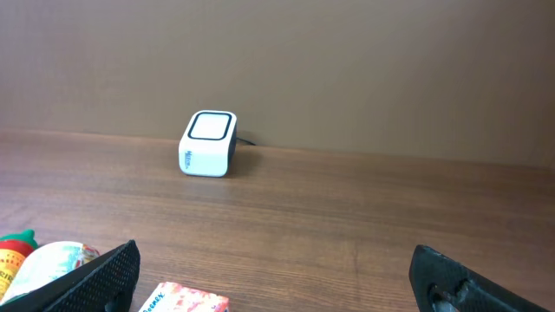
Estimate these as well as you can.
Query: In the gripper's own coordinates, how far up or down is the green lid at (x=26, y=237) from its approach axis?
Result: 0.140 m down
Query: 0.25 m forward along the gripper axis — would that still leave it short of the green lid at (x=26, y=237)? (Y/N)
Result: N
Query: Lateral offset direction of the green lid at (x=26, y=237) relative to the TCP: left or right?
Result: left
